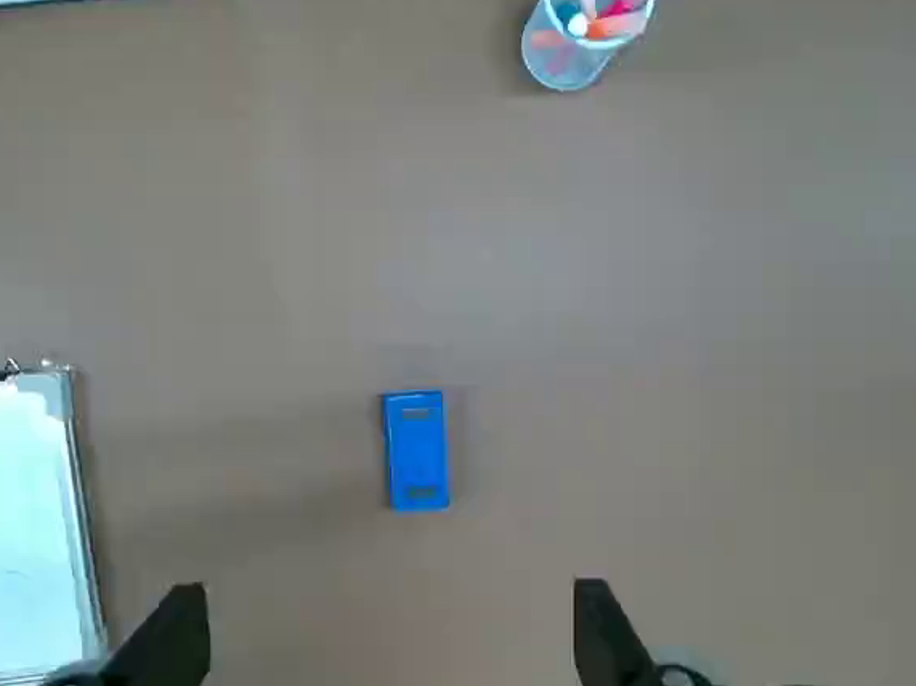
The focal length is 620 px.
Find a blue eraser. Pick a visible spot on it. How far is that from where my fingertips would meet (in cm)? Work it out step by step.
Where the fingertips would meet: at (396, 584), depth: about 15.6 cm
Blue eraser: at (413, 412), depth: about 55.7 cm
Ahead = object depth - fingertip depth = 55.7 - 15.6 = 40.1 cm
Right of the fingertips: about -0.7 cm
Down from the fingertips: about -1.3 cm
Straight-line distance = sqrt(ahead^2 + right^2 + down^2) = sqrt(40.1^2 + (-0.7)^2 + (-1.3)^2) = 40.1 cm
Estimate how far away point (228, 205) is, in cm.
57.6
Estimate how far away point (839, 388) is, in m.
0.60
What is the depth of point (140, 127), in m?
0.57
